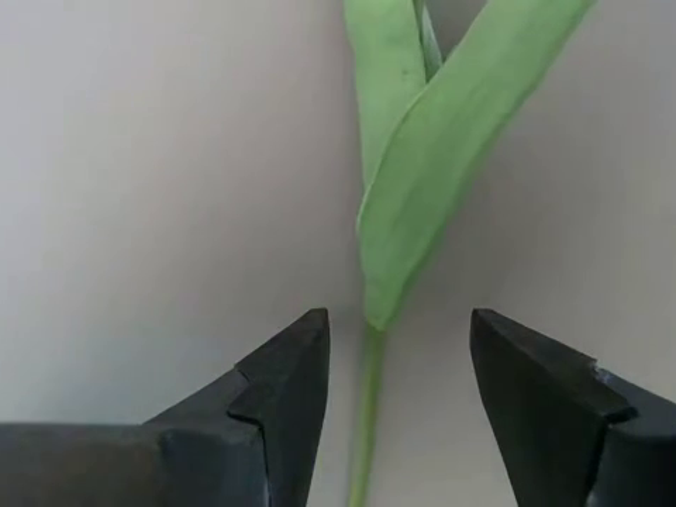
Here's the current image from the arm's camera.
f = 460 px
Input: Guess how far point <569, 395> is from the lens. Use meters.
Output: I'd estimate 0.06 meters.
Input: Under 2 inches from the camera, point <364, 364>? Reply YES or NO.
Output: NO
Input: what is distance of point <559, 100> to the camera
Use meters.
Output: Maybe 0.10 meters.
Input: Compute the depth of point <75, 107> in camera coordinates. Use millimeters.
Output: Point <75, 107> sits about 106 millimeters away.
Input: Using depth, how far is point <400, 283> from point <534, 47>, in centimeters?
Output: About 6 centimeters, straight-line.
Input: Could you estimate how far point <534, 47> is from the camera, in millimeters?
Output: I'd say 86 millimeters.
